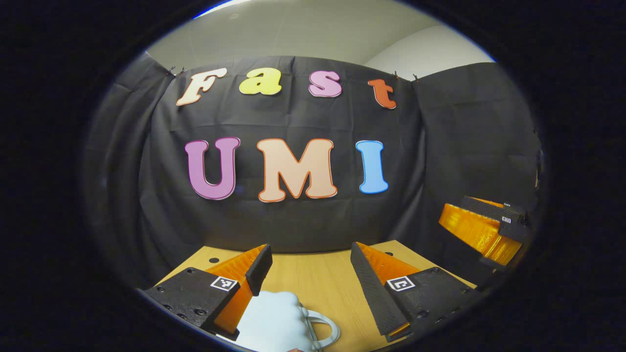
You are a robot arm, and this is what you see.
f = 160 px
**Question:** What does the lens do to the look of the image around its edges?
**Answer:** It gives a rounded fisheye view surrounded by a black border.

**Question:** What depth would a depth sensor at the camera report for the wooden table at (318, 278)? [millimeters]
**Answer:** 508

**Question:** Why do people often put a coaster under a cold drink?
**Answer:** A coaster catches the moisture so it doesn't mark the surface underneath.

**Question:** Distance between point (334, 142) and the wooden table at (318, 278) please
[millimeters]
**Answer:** 675

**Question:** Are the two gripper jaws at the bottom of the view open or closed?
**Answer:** Open, spread apart

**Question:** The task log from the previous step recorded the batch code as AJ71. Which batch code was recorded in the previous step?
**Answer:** The batch code recorded was AJ71.

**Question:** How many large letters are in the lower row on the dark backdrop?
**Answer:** Three

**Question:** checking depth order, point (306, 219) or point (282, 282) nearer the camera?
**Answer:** point (282, 282)

